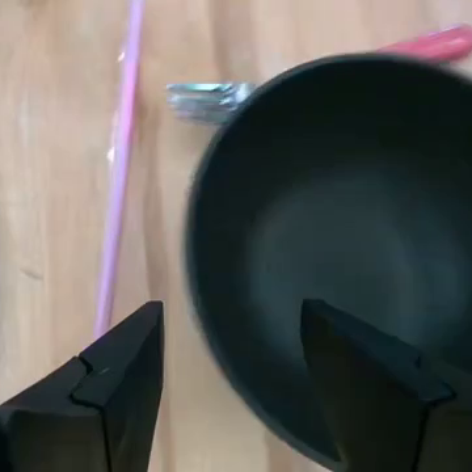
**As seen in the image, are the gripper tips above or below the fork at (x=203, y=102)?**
The gripper tips appear below the fork at (x=203, y=102) in the image.

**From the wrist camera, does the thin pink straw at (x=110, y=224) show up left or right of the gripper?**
left

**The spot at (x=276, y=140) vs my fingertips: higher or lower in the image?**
The spot at (x=276, y=140) is higher in the image.

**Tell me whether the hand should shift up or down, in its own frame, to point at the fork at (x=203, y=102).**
In the end effector's frame, the vertical direction toward the fork at (x=203, y=102) is up.

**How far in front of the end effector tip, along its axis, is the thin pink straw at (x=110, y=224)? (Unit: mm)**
103 mm along the approach axis.

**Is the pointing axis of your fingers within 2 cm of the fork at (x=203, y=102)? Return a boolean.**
False

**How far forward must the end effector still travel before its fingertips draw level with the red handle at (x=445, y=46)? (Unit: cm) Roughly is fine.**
Roughly 17 cm.

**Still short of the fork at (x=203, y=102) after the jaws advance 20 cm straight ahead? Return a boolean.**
False

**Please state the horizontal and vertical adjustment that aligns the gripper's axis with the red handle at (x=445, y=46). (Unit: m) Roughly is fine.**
It's 0.14 m to the right and 0.08 m up.

